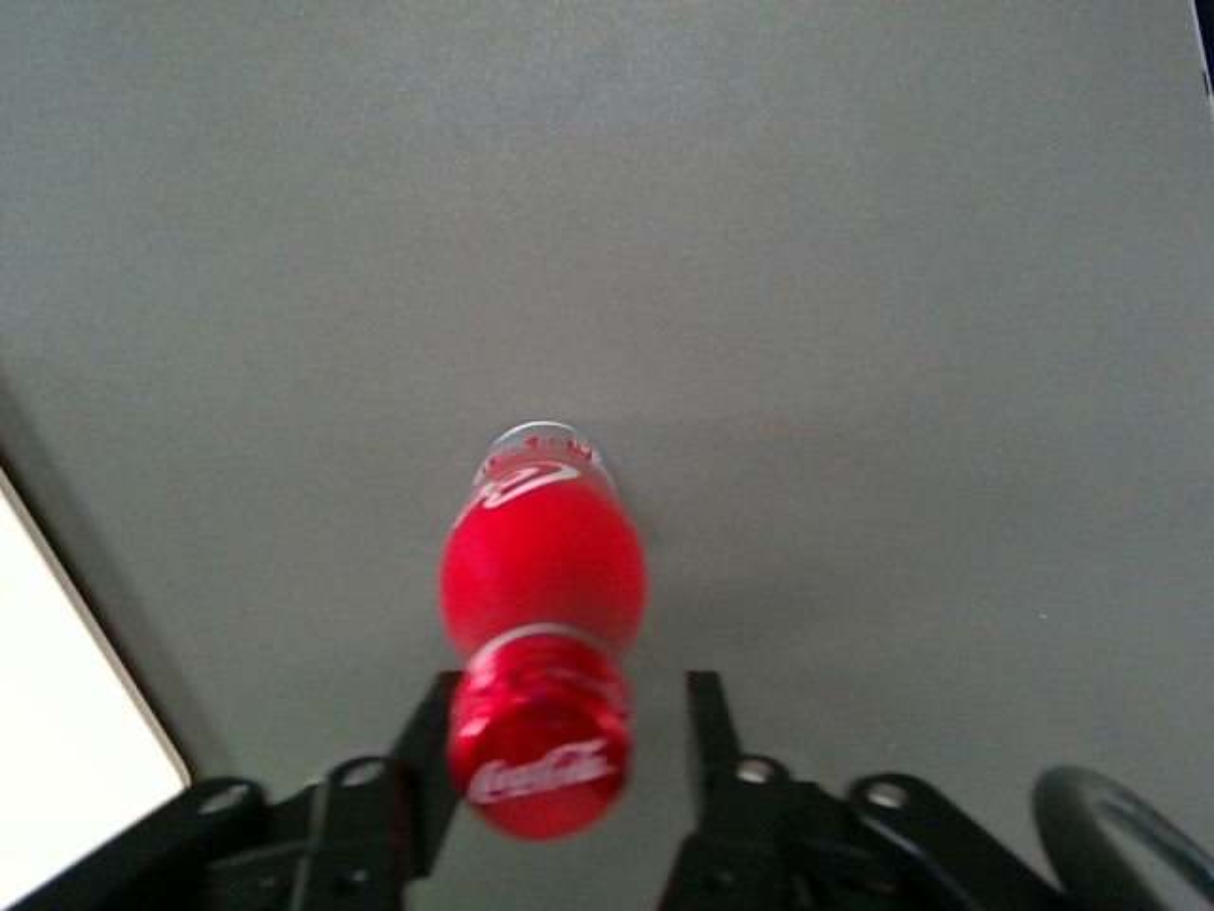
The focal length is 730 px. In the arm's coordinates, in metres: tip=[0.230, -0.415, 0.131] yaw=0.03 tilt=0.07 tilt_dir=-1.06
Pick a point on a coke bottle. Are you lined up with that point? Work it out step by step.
Coke bottle: pixel (545, 558)
Where the gripper would land: (569, 707)
Gap right in the image ≈ -0.005 m
Gap up in the image ≈ 0.029 m
Image right, in the arm's axes = (cos(yaw), sin(yaw)) = (cos(0.03), sin(0.03)) = (1.000, 0.030)
Image up, in the arm's axes = (-sin(yaw), cos(yaw)) = (-0.030, 1.000)
Move = gap right * image right + gap up * image up = -0.005 * (1.000, 0.030) + 0.029 * (-0.030, 1.000) = (-0.006, 0.029) m
Target = tip + move = (0.230, -0.415) + (-0.006, 0.029) = (0.224, -0.386) m
Length of the move = sqrt((-0.006)^2 + 0.029^2) = 0.030 m
Lined up (within 0.02 m)? 0.030 >= 0.02, so no
